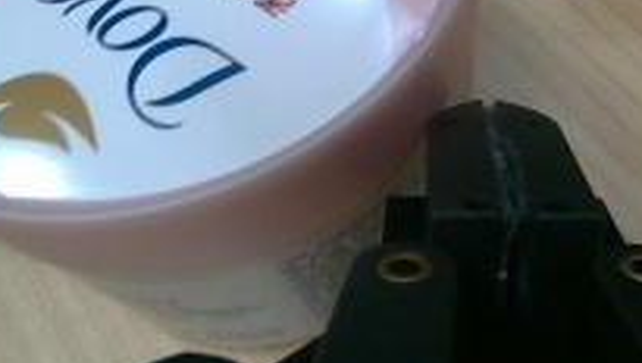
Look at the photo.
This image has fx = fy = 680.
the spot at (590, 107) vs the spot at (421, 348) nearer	the spot at (421, 348)
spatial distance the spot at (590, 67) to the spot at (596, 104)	1 centimeter
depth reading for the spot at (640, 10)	16 centimeters
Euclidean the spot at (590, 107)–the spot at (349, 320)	11 centimeters
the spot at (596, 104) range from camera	15 centimeters
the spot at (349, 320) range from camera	7 centimeters
